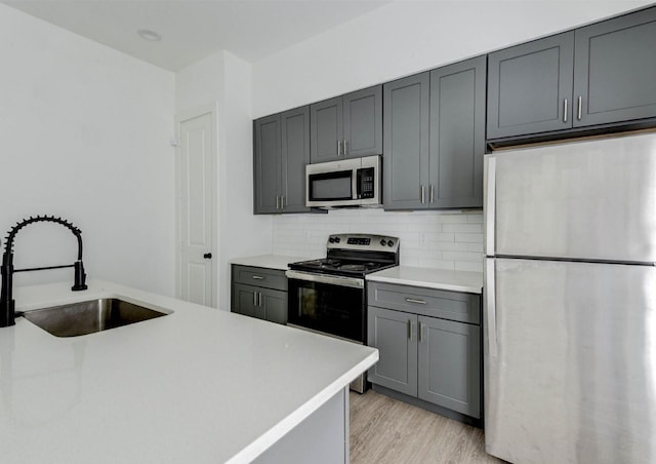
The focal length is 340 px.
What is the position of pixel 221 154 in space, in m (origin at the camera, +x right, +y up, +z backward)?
(-1.03, 0.75, -3.32)

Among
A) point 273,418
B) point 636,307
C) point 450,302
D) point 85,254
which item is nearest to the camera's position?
point 273,418

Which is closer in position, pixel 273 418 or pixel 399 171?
pixel 273 418

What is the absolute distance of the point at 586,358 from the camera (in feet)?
5.07

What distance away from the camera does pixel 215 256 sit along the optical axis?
132 inches

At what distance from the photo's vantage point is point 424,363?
2.23m

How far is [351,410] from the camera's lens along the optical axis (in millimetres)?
2311

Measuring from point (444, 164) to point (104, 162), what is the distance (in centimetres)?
301

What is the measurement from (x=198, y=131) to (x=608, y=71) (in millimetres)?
3310

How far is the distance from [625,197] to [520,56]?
1.10m

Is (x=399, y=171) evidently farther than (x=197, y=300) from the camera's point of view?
No

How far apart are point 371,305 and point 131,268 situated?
2.46 metres

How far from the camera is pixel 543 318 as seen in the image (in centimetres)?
164

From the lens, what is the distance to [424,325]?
222 centimetres

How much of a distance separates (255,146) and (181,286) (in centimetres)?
171

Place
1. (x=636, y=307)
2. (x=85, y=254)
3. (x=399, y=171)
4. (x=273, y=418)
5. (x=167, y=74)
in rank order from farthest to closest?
(x=167, y=74) > (x=85, y=254) > (x=399, y=171) > (x=636, y=307) > (x=273, y=418)

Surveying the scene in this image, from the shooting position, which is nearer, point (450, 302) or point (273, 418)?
point (273, 418)

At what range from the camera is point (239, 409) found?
2.38 ft

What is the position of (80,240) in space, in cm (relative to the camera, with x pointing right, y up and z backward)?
(-141, -5, -194)

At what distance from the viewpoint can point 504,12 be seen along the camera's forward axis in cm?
212

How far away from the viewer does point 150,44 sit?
3.15 m

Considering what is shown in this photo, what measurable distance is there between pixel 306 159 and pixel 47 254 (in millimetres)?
2310

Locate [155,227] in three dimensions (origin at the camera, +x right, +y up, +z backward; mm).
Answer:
(-1813, 48, -3584)
